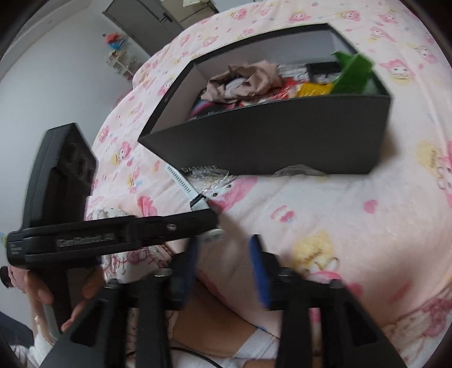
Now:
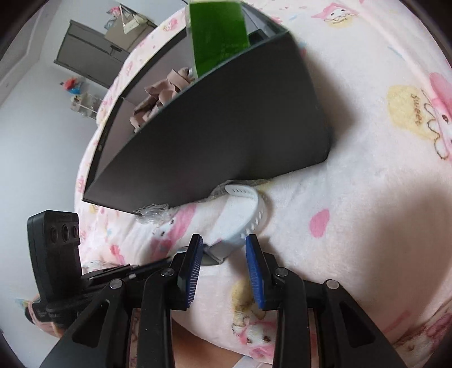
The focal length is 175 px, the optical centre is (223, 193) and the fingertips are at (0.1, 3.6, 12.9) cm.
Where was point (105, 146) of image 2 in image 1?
[169, 101]
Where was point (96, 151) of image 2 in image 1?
[161, 103]
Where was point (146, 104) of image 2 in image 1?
[222, 77]
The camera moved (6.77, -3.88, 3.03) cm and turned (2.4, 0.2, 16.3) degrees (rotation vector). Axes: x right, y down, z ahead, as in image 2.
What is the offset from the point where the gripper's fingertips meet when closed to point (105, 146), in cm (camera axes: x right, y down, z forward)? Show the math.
Same point in image 1: (169, 101)
Lens distortion: too large to triangulate
Estimated depth ≈ 23.2 cm
Right of the camera ≈ -19.5 cm
Down from the camera ≈ -7.8 cm
Offset = (right, down, depth) - fingertips = (-19.5, -7.8, 23.2) - (0.1, 3.6, 12.9) = (-19.6, -11.4, 10.3) cm
Between the fingers? no
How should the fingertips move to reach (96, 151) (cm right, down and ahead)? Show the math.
Same point in image 1: (161, 103)
Lens distortion: too large to triangulate
Estimated depth ≈ 21.8 cm
Right of the camera ≈ -20.3 cm
Down from the camera ≈ -6.7 cm
Offset = (right, down, depth) - fingertips = (-20.3, -6.7, 21.8) - (0.1, 3.6, 12.9) = (-20.4, -10.3, 8.9) cm
Between the fingers? no
